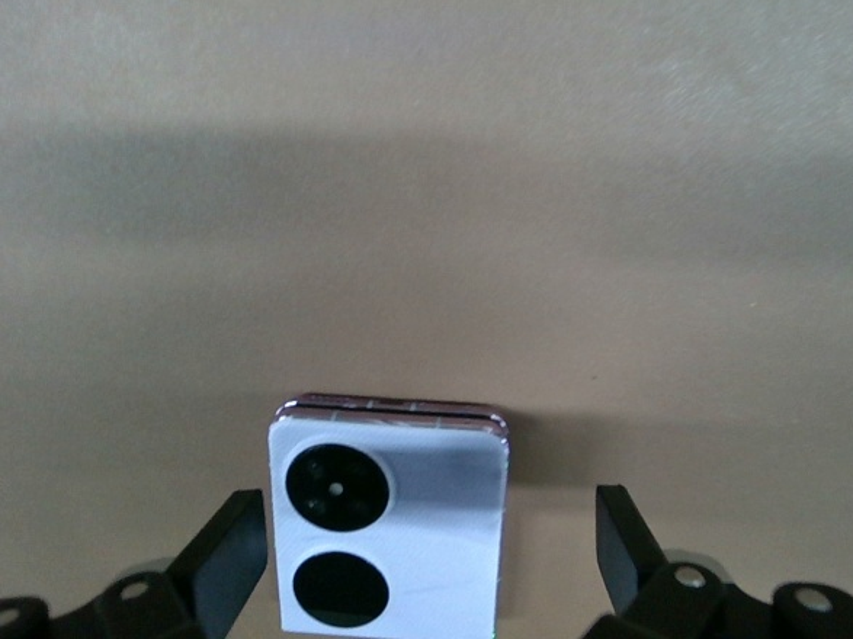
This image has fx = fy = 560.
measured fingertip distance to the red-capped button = not in frame
